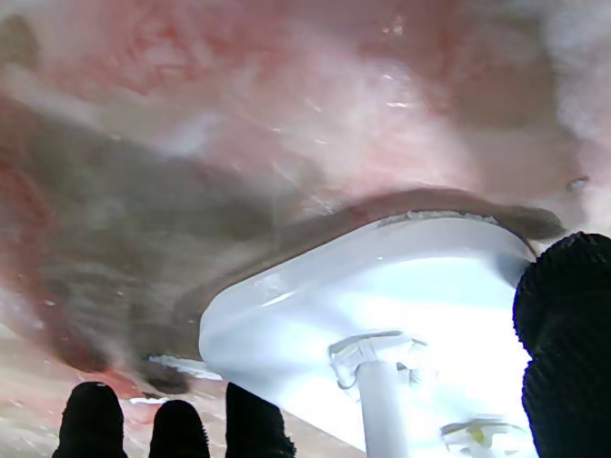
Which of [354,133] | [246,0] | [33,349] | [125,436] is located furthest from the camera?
[125,436]

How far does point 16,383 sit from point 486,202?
173 mm

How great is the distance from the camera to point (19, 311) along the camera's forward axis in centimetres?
13.4

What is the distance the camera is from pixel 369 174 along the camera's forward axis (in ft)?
0.33

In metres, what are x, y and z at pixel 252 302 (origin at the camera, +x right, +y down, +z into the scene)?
(-0.012, 0.017, 0.112)

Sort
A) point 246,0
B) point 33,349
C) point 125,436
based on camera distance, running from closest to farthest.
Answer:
point 246,0 → point 33,349 → point 125,436

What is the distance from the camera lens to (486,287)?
103mm

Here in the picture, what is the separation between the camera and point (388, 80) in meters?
0.09

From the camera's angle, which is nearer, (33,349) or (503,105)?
(503,105)

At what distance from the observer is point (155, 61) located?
0.08m

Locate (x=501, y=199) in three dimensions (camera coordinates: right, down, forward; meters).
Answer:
(0.036, -0.005, 0.104)

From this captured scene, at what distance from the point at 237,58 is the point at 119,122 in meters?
0.03

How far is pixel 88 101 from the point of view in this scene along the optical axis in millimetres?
82

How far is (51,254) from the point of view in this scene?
11.4 cm

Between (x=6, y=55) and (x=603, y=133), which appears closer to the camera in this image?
(x=6, y=55)

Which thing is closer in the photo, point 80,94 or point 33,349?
point 80,94

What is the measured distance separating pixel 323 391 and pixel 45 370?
0.10 metres

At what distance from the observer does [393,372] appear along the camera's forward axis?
0.381 feet

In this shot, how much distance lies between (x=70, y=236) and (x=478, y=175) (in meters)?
0.09

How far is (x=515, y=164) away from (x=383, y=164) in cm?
2.4

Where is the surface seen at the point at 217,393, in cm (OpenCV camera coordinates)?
(-3.3, 6.1, 18.1)

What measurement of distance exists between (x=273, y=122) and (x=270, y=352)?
56 mm

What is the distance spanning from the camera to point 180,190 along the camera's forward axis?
101 millimetres
